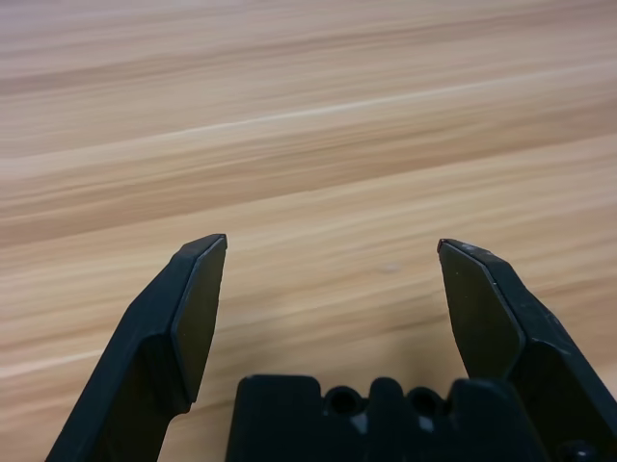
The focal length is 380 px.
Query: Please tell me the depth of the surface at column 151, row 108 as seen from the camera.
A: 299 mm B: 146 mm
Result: A
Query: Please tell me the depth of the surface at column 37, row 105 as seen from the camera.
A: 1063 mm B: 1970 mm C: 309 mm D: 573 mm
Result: C
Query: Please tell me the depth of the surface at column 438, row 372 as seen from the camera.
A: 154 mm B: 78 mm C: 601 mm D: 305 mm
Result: A
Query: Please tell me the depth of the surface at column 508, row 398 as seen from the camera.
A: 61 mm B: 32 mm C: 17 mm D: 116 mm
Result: A
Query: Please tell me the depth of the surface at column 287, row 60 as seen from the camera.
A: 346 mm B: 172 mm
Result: A
